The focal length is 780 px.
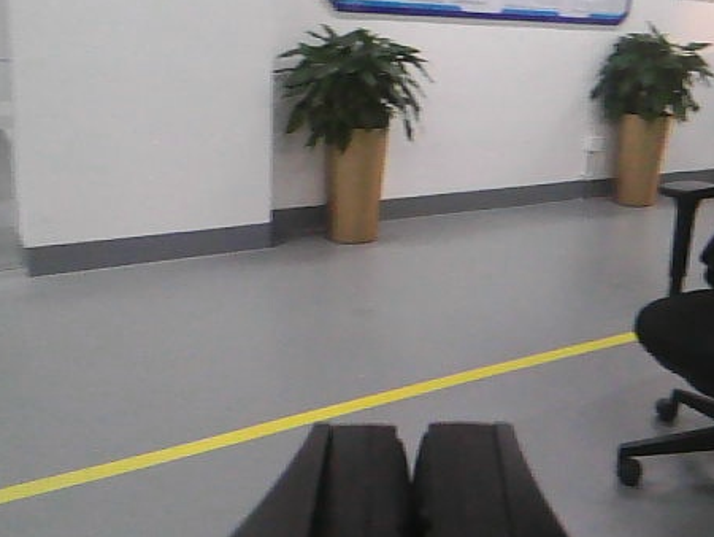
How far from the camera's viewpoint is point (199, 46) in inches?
123.78

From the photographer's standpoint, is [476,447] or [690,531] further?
[690,531]

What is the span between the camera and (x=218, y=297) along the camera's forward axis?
2895mm

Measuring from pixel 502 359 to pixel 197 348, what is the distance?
953mm

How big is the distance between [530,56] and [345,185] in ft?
4.351

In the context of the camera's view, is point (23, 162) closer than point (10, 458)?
No

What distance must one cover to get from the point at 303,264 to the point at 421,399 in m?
1.238

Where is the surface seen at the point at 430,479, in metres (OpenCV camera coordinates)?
(0.009, 0.026, 0.098)

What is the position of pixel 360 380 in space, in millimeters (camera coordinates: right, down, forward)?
(15, 327, 2276)

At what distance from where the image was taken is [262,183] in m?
3.428

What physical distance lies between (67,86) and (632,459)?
2.333 meters

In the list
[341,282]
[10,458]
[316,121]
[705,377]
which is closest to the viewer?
[705,377]

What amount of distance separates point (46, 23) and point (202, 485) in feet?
6.042

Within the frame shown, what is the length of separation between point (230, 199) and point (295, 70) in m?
0.619

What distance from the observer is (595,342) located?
8.416 ft

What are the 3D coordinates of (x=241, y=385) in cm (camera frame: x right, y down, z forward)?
(-32.2, 33.1, 223.4)

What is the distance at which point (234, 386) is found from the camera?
2.234 m

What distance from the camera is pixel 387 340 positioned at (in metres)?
2.540

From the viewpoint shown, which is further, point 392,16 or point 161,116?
point 392,16

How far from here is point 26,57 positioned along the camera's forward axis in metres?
2.765

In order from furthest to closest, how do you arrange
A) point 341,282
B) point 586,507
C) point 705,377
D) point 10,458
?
1. point 341,282
2. point 10,458
3. point 586,507
4. point 705,377

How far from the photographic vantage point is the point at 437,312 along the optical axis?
9.166 ft

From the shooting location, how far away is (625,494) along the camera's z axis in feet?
5.758
